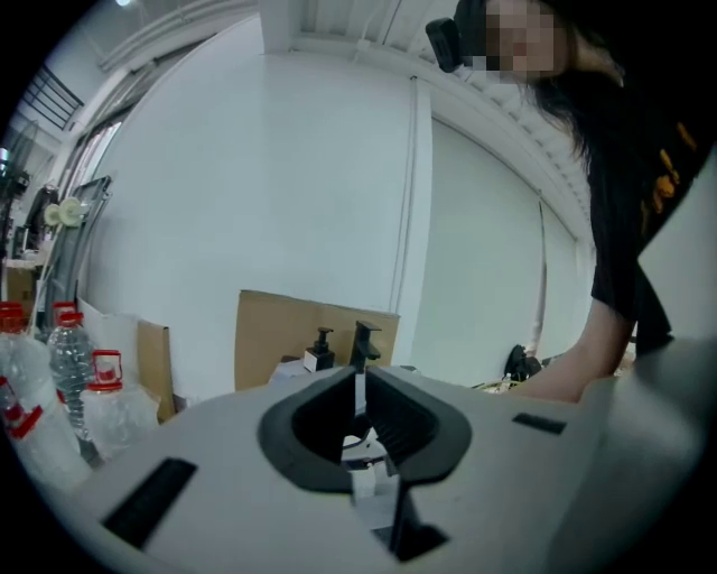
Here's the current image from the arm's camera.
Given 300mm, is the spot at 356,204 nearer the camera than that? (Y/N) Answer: N
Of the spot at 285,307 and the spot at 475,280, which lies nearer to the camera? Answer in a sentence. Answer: In this photo, of the spot at 285,307 and the spot at 475,280, the one closer to the camera is the spot at 285,307.
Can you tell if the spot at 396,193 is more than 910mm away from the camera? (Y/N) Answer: N
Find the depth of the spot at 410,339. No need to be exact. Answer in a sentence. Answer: The spot at 410,339 has a depth from the camera of 658mm.
